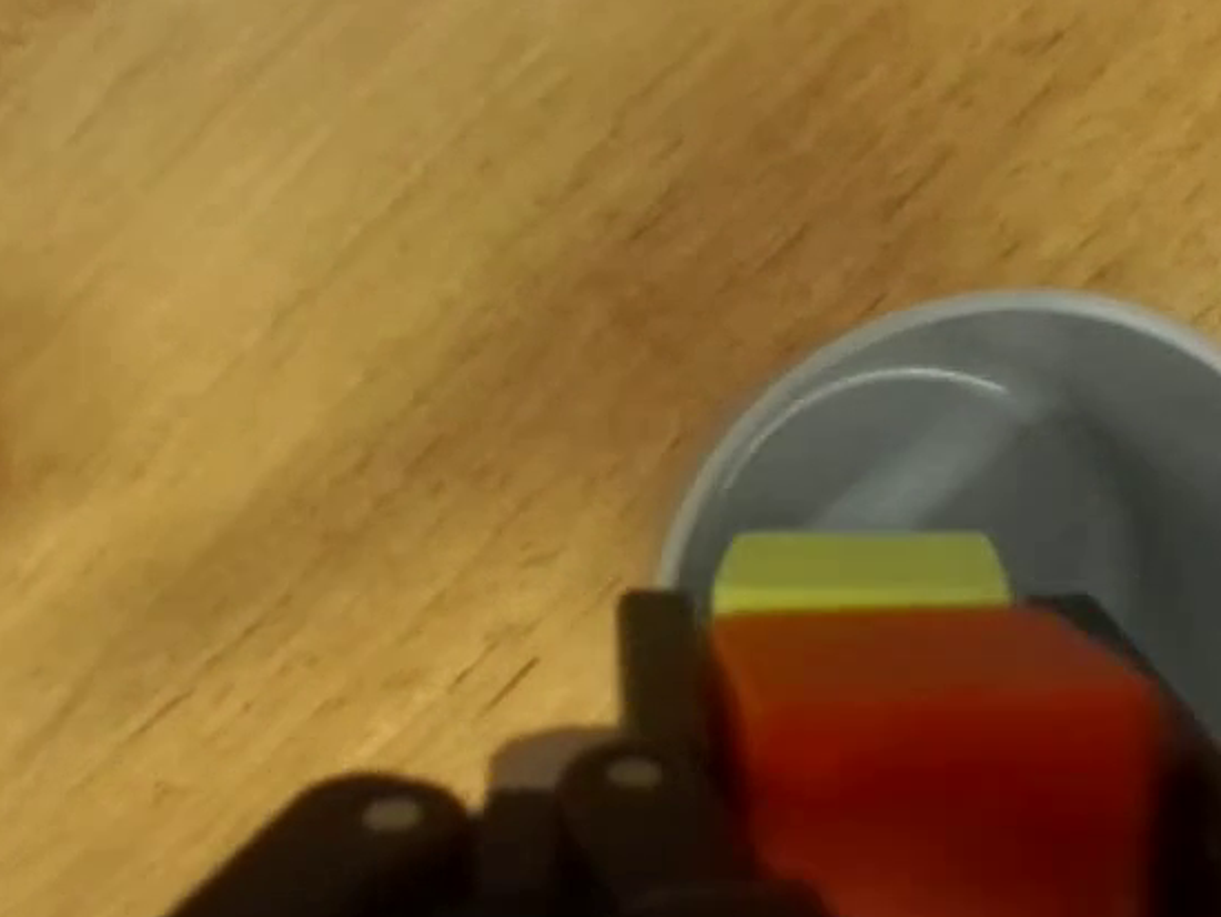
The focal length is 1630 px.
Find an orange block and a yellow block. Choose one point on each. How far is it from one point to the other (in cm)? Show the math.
Orange block: at (944, 795), depth ≈ 12.9 cm
Yellow block: at (864, 569), depth ≈ 16.3 cm
Gap in the image plane ≈ 1.7 cm
Depth gap = 16.3 - 12.9 = 3.4 cm
Straight-line distance = √(gap in the image plane² + depth gap²) = √(1.7² + 3.4²) = 3.8 cm
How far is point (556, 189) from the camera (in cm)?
24.0
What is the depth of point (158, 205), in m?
0.239
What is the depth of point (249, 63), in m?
0.236
